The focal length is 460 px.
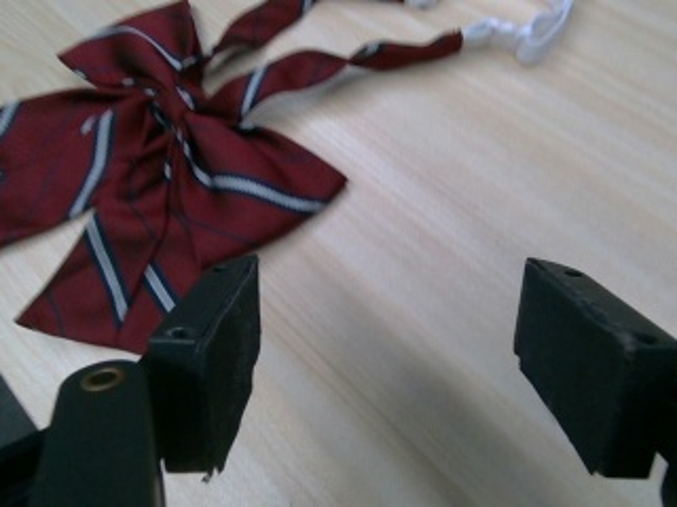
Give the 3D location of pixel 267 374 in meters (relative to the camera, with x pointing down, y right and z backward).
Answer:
(0.039, -0.022, -0.146)

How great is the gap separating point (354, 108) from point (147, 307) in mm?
105

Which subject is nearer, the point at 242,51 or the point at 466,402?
the point at 466,402

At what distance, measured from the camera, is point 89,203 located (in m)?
0.173

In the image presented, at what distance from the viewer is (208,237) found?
0.160 m

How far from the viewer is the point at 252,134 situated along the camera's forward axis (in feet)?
0.572

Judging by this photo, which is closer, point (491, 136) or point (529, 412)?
point (529, 412)

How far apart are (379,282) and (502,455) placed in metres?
0.063

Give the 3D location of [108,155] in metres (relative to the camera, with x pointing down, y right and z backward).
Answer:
(-0.037, -0.087, -0.175)

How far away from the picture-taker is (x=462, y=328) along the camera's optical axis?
0.144 meters

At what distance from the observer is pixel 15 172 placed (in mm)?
177

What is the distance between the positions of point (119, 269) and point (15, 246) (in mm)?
46

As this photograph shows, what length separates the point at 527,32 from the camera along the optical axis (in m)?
0.180

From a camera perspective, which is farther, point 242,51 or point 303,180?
point 242,51

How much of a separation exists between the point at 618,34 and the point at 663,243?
0.286ft

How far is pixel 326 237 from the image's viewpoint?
160 millimetres

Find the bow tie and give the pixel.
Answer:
[130,180]

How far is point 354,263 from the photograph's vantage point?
156 mm
